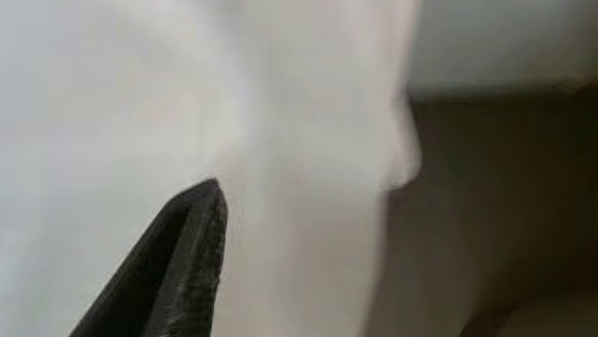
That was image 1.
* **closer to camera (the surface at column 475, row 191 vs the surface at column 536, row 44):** the surface at column 536, row 44
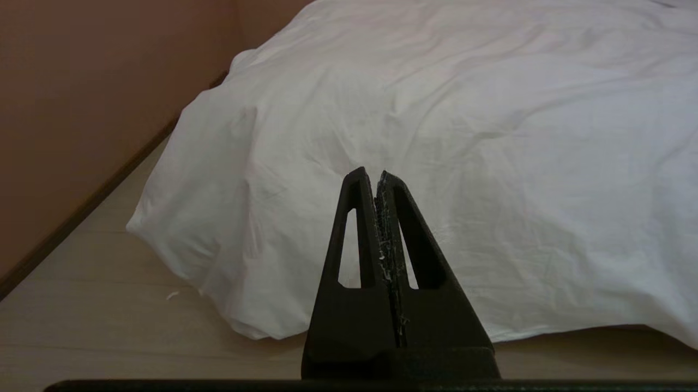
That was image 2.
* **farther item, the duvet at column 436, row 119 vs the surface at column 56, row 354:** the surface at column 56, row 354
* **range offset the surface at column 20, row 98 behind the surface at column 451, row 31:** 15.7 cm
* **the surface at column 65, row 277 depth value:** 97.2 cm
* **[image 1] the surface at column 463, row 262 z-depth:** 73.3 cm
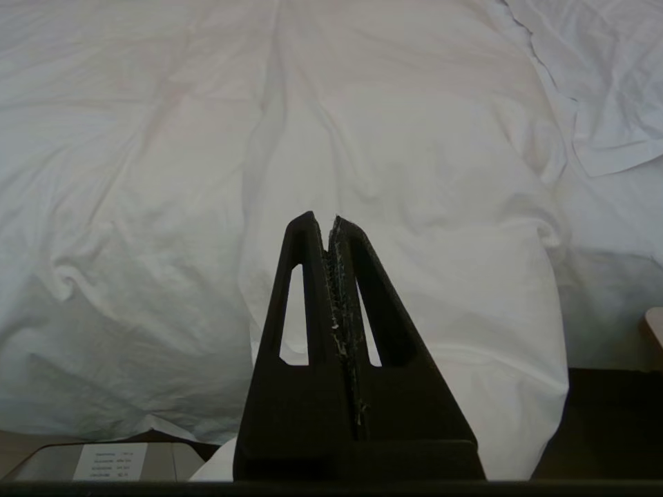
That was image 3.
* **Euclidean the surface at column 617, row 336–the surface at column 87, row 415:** 73.2 cm
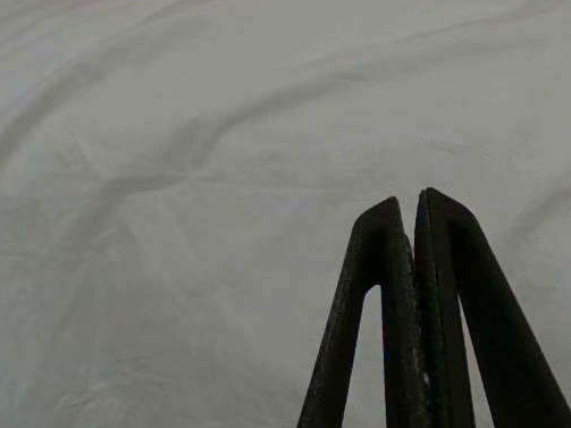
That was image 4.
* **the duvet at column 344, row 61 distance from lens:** 46.8 cm
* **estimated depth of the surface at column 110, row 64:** 50.8 cm
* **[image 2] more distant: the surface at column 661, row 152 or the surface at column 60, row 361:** the surface at column 60, row 361
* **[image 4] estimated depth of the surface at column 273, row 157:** 45.4 cm
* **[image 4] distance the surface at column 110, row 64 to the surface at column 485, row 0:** 25.3 cm
